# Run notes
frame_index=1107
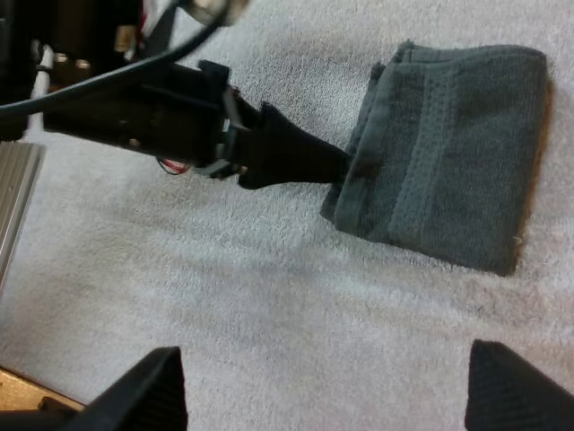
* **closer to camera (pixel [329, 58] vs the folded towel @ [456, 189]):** the folded towel @ [456, 189]
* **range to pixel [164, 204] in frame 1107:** 21.7 inches
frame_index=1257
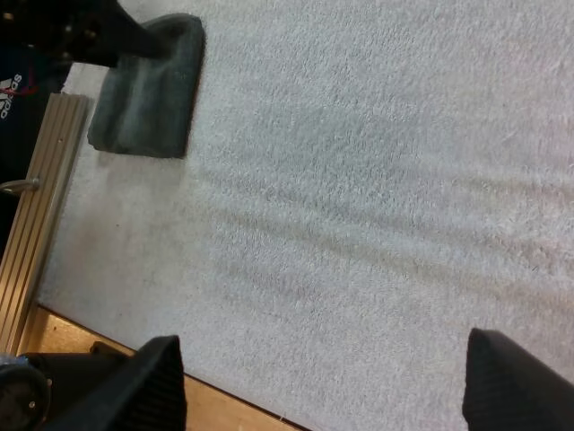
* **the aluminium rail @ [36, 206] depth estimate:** 26.5 inches
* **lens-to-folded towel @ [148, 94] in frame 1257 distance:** 23.2 inches
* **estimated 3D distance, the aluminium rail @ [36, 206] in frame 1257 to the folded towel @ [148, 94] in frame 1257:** 8.4 inches
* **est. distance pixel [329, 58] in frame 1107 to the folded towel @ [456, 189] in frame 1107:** 6.9 inches
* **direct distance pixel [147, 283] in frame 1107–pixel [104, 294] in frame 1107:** 2.3 inches
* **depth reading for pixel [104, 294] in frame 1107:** 22.1 inches
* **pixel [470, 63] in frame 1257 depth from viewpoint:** 16.1 inches
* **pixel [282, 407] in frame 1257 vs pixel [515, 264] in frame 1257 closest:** pixel [515, 264] in frame 1257
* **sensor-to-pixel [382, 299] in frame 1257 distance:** 16.3 inches
